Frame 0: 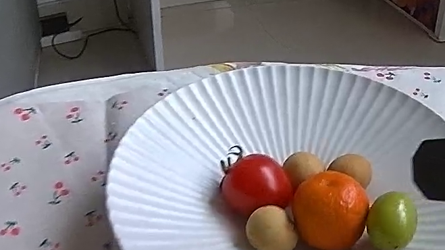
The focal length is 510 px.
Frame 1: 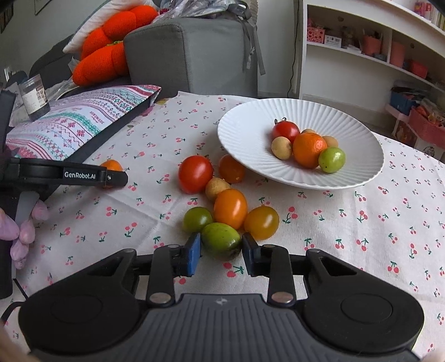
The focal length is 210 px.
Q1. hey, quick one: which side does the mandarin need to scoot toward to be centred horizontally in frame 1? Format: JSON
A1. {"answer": "left"}

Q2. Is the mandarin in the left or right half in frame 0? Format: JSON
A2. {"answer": "right"}

